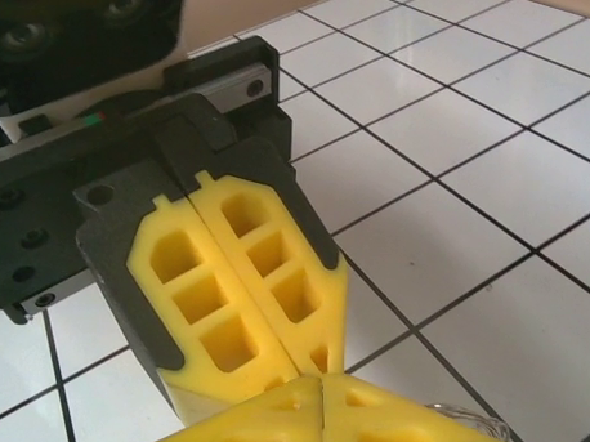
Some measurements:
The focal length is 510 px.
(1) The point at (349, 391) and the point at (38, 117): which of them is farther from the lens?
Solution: the point at (38, 117)
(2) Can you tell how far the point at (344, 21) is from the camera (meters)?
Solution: 0.649 meters
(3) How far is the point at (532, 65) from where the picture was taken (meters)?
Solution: 0.490 meters
